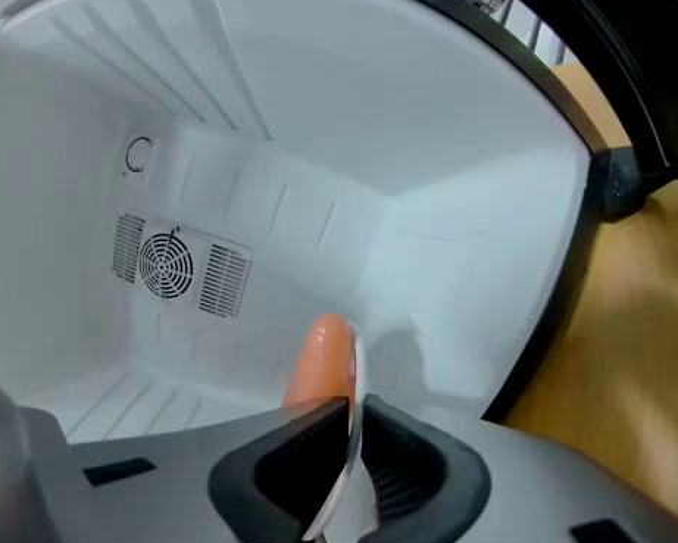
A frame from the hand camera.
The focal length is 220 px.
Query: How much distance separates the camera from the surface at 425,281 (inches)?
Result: 5.7 in
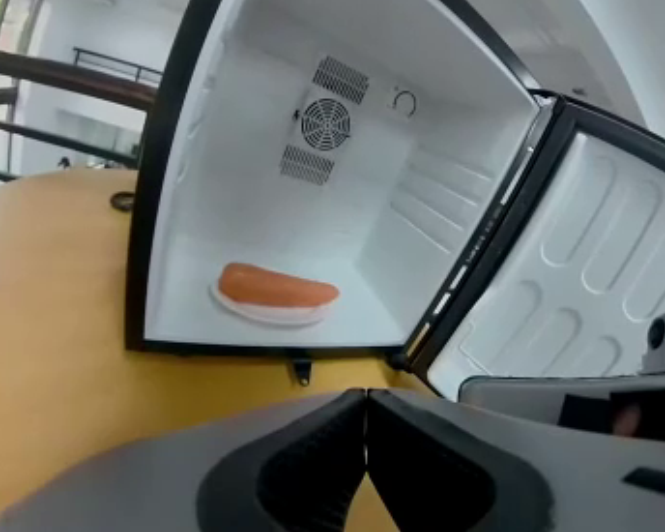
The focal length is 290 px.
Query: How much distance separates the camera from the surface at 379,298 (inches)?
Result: 21.0 in
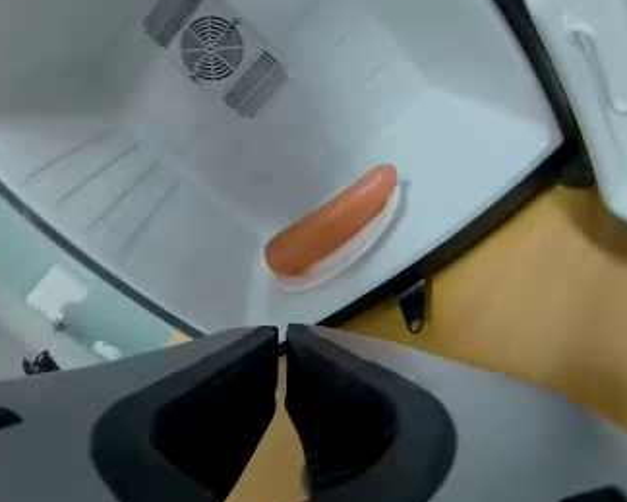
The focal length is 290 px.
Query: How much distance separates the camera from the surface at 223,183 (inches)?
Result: 16.5 in
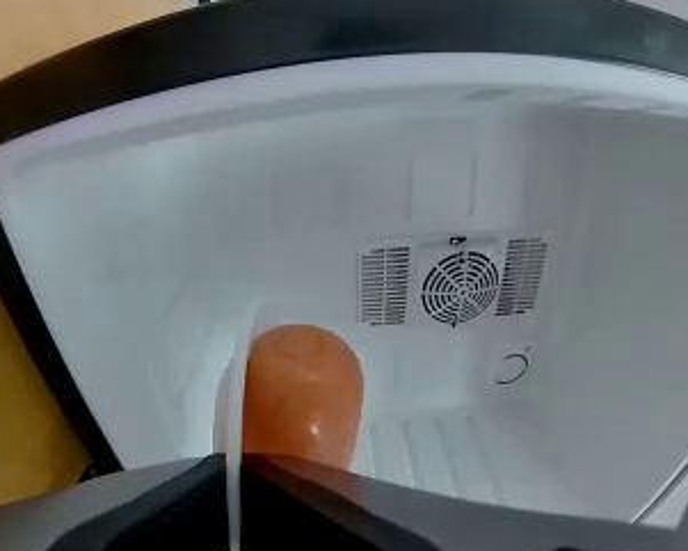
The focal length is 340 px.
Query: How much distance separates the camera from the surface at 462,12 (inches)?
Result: 3.3 in
